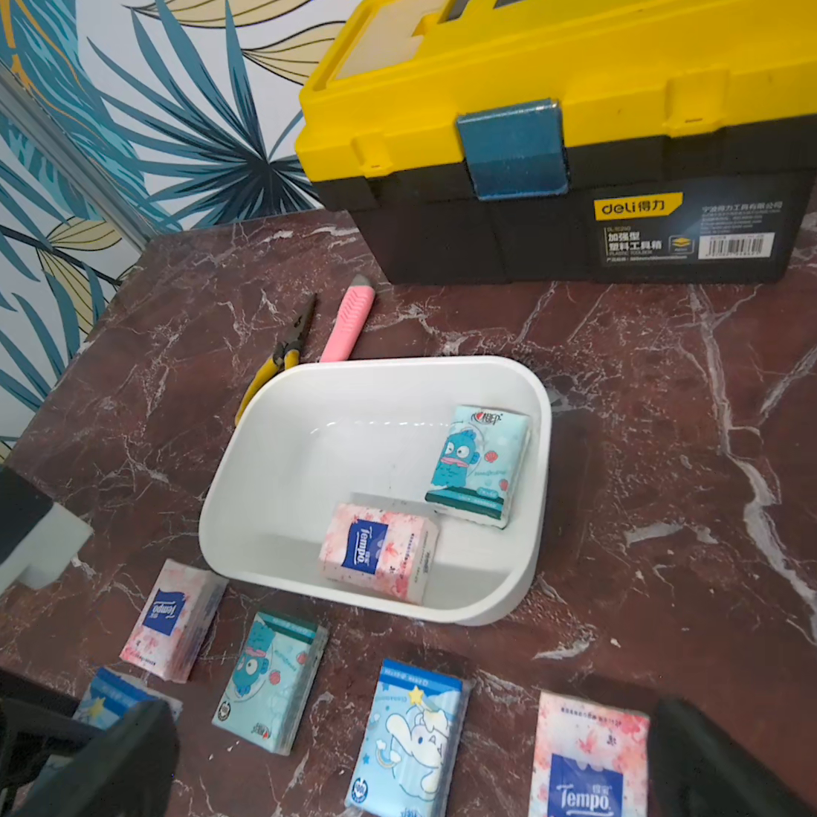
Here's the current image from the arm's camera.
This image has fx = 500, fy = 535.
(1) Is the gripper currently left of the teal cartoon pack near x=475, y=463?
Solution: Yep.
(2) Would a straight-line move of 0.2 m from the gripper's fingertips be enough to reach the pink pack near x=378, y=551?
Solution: Nope.
